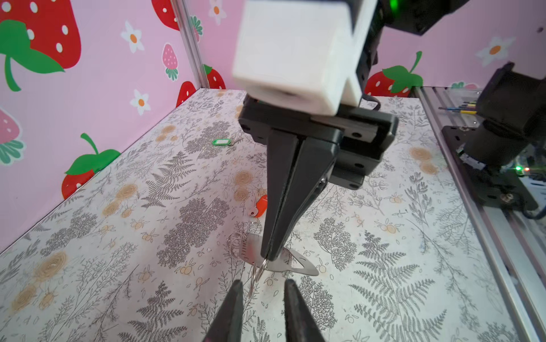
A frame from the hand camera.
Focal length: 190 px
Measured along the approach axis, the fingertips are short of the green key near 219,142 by 40 centimeters.
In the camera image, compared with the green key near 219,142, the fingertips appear lower.
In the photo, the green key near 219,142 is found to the left of the gripper.
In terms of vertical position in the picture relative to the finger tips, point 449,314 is further down.
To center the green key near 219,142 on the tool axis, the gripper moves 10 centimeters to the left and 5 centimeters down.
